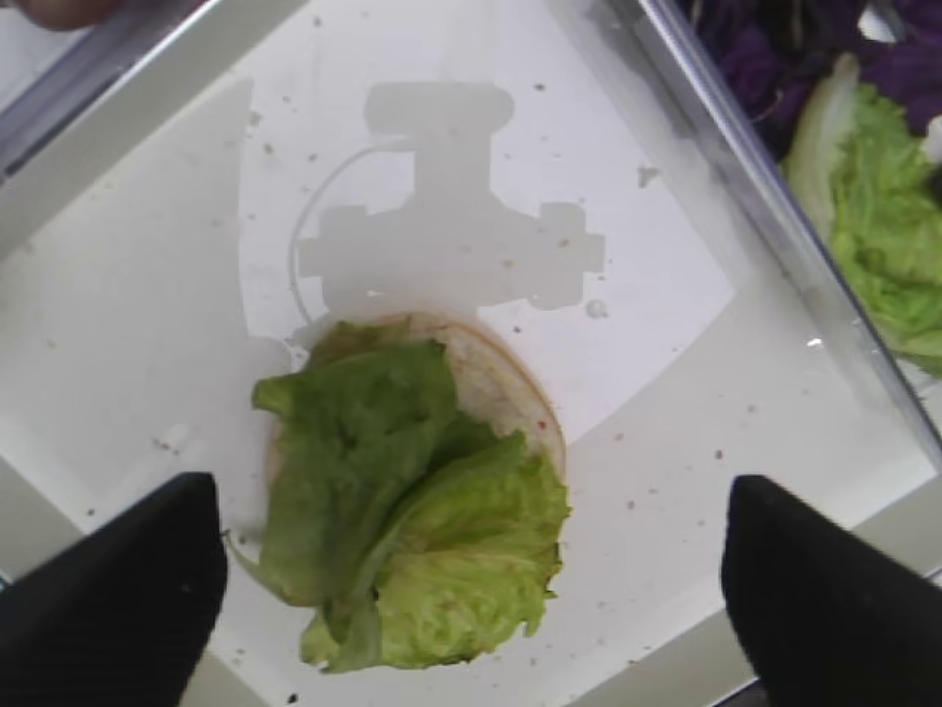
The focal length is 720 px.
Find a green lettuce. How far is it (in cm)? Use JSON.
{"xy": [414, 526], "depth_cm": 20.2}
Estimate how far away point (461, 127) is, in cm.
20.3
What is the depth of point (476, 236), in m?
0.211
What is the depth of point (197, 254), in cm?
21.0
